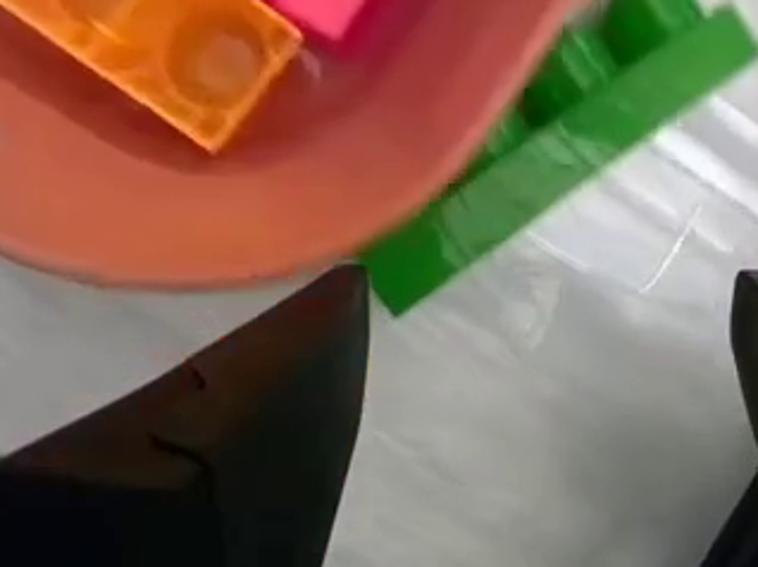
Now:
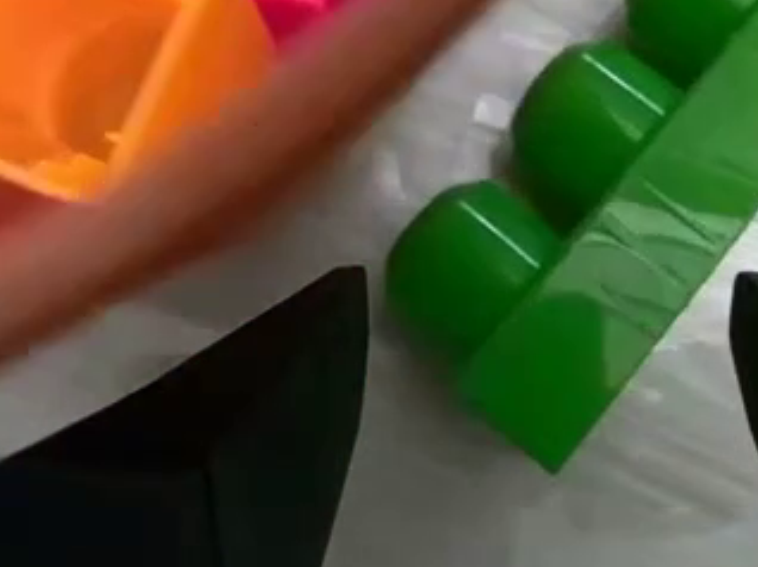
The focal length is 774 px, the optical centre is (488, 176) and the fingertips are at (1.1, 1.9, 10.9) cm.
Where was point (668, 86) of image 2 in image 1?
[524, 126]
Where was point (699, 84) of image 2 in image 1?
[542, 128]
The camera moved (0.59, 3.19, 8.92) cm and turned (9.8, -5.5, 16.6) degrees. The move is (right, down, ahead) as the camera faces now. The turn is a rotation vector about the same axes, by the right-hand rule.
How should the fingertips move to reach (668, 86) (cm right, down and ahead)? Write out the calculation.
Match in image 1: (524, 126)
Lens distortion: small
Corrected for the turn = (524, 126) rotated by (-9.8, 5.5, -16.6) degrees = (602, 238)
Parallax in y = 238 - 86 = 152 px
Pixels from centre = 238 - 176 = 62 px
Depth = (focal length * move down - pixels from centre * move ahead) / parallax = (774 * 3.19 - 62 * 8.92) / 152 = (2469.06 - 553.04) / 152 = 1916.02 / 152 = 12.6 cm
Right of the camera = (x - centre x) * depth / focal length = (668 - 488) * 12.6 / 774 = 2.9 cm
Down from the camera = (y - centre y) * depth / focal length = (86 - 176) * 12.6 / 774 = -1.5 cm
Offset = (right, down, depth) - fingertips = (2.9, -1.5, 12.6) - (1.1, 1.9, 10.9) = (1.8, -3.4, 1.7) cm
Between the fingers? no
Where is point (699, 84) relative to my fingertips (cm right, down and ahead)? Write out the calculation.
Match in image 1: (542, 128)
Lens distortion: small
Corrected for the turn = (542, 128) rotated by (-9.8, 5.5, -16.6) degrees = (620, 235)
Parallax in y = 235 - 84 = 151 px
Pixels from centre = 235 - 176 = 59 px
Depth = (focal length * move down - pixels from centre * move ahead) / parallax = (774 * 3.19 - 59 * 8.92) / 151 = (2469.06 - 526.28) / 151 = 1942.78 / 151 = 12.9 cm
Right of the camera = (x - centre x) * depth / focal length = (699 - 488) * 12.9 / 774 = 3.5 cm
Down from the camera = (y - centre y) * depth / focal length = (84 - 176) * 12.9 / 774 = -1.5 cm
Offset = (right, down, depth) - fingertips = (3.5, -1.5, 12.9) - (1.1, 1.9, 10.9) = (2.4, -3.4, 2.0) cm
Between the fingers? no
